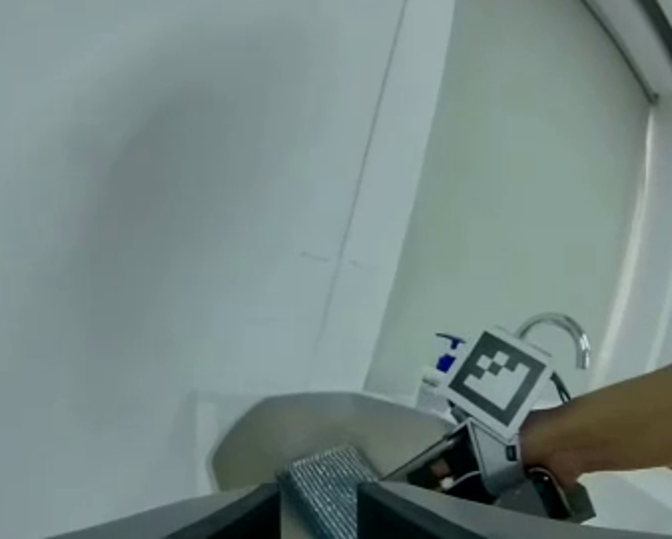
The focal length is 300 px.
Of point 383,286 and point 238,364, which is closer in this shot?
point 238,364

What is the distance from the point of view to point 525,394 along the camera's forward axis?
0.578 feet

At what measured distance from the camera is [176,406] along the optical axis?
0.354 meters

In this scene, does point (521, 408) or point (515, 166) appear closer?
point (521, 408)

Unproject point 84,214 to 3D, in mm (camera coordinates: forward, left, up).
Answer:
(310, 306, 83)

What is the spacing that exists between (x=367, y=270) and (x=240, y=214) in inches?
7.80

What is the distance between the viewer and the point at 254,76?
14.96 inches

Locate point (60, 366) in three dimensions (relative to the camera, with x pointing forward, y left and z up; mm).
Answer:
(296, 368, -111)

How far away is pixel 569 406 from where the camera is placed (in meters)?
0.180

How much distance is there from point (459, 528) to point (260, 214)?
38.7 cm

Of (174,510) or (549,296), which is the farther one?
(549,296)

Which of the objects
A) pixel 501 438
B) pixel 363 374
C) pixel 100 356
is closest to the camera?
pixel 501 438

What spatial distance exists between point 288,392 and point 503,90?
91.1 cm

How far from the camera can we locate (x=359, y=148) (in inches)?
17.26

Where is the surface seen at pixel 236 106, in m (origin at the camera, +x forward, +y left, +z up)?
(0.374, 0.125, 0.217)

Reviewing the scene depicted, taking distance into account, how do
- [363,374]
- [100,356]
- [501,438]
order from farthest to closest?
1. [363,374]
2. [100,356]
3. [501,438]

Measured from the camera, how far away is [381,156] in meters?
0.452

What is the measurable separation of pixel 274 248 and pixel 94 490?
18.52 inches

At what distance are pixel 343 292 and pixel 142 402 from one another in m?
0.329

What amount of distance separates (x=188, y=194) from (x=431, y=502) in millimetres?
394

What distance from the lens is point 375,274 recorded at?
18.05 inches

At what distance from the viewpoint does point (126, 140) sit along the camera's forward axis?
0.326 metres

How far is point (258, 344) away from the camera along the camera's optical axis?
0.397 meters
